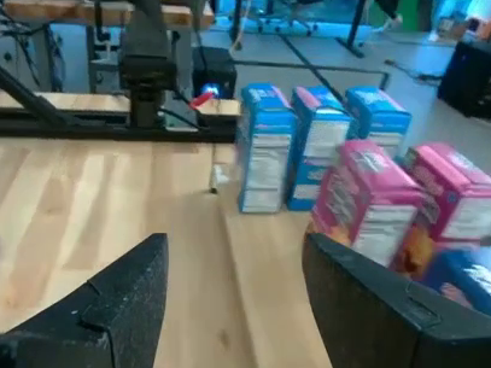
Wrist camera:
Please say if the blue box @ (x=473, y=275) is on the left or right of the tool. Horizontally, the blue box @ (x=473, y=275) is offset from the gripper to the right.
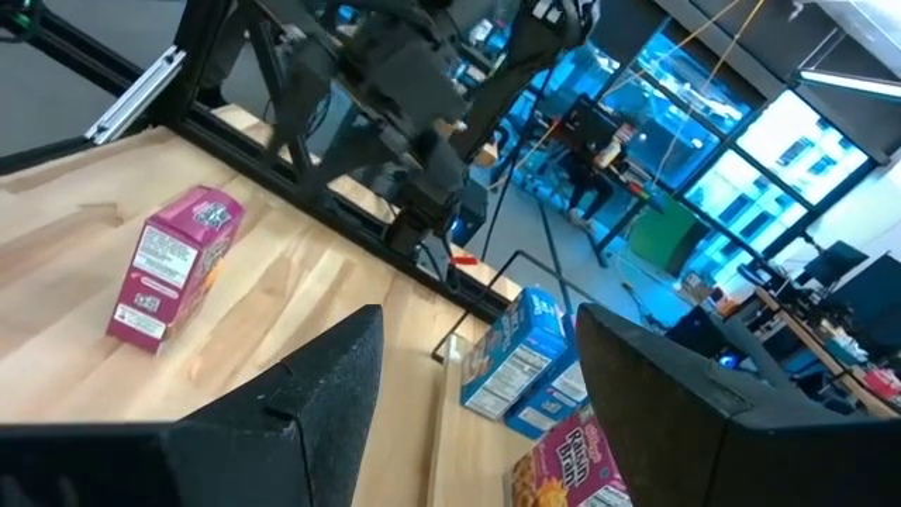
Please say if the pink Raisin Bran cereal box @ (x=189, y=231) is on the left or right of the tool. Horizontally, the pink Raisin Bran cereal box @ (x=189, y=231) is offset from the gripper to the left.
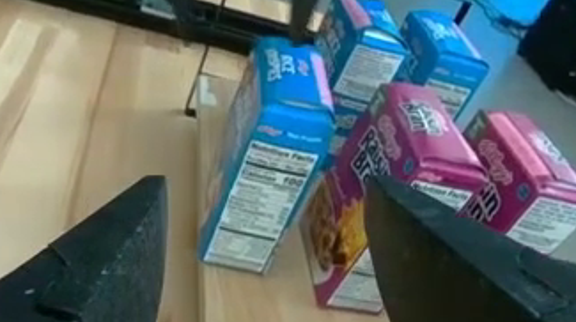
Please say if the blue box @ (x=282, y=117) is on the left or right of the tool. Horizontally, the blue box @ (x=282, y=117) is offset from the gripper to the right.
